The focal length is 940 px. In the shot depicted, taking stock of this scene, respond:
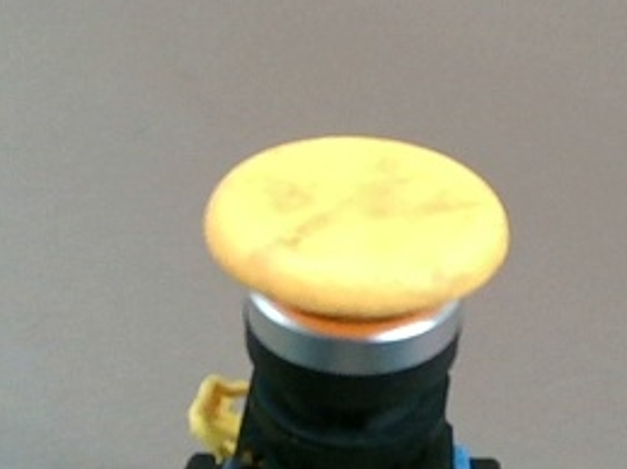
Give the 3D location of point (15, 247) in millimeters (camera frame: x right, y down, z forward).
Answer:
(-84, 4, 276)

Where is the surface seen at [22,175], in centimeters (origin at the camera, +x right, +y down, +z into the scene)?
(-8.7, -1.8, 29.1)

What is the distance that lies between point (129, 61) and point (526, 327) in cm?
16.0

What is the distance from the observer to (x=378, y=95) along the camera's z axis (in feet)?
1.040

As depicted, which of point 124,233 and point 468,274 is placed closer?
point 468,274

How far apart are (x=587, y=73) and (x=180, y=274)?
16.2cm

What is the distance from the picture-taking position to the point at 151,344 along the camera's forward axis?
10.20 inches

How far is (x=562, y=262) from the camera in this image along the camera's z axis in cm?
28.0

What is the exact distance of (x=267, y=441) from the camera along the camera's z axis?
0.447 feet

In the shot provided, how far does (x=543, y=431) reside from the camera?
248mm

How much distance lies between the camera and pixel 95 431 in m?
0.244

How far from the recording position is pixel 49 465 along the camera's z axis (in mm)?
239

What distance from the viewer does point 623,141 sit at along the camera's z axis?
1.016ft

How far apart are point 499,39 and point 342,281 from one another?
9.74 inches

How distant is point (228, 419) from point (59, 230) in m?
0.141

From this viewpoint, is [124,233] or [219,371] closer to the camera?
[219,371]

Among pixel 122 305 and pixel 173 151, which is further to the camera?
pixel 173 151
